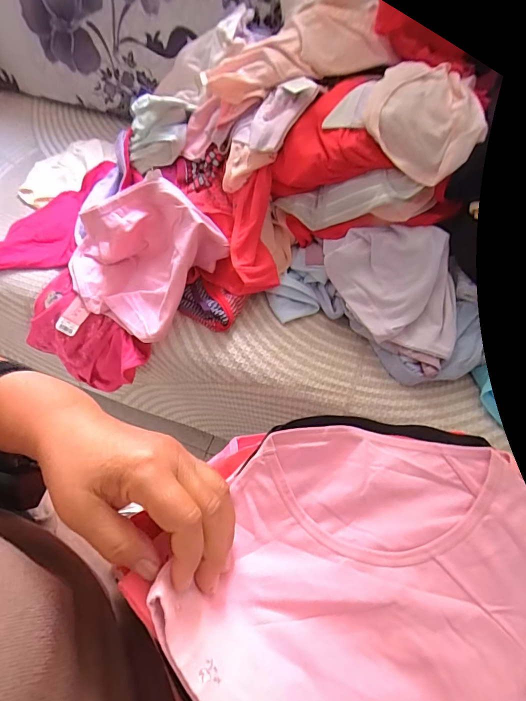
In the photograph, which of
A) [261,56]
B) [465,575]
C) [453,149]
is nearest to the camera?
[465,575]

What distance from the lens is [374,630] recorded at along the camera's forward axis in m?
0.250

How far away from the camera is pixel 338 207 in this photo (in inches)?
21.46

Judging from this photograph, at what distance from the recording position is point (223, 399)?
2.001ft

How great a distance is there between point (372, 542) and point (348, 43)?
0.669 meters

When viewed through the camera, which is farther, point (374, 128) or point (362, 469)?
point (374, 128)

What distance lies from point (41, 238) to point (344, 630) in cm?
68.5

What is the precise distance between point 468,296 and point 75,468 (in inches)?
19.02

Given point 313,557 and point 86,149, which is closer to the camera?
point 313,557

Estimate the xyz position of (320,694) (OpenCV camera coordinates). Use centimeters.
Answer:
(3.2, 19.1, 22.4)

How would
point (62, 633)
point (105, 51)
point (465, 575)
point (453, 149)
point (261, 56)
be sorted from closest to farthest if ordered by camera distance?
point (62, 633), point (465, 575), point (453, 149), point (261, 56), point (105, 51)

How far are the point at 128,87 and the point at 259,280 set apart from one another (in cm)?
57.8

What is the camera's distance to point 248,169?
1.839ft

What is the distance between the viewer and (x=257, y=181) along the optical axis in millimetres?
565

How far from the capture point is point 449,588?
0.855ft

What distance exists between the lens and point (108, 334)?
1.930 feet

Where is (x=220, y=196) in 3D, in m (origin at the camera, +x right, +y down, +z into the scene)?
(-0.066, -0.242, 0.631)

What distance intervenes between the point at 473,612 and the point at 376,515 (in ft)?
0.255

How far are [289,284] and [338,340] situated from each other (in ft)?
0.362

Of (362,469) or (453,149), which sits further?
(453,149)

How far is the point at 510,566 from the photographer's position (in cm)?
26.1

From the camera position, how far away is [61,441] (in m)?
0.243

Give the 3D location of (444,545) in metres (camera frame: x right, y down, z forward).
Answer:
(0.122, 0.130, 0.270)
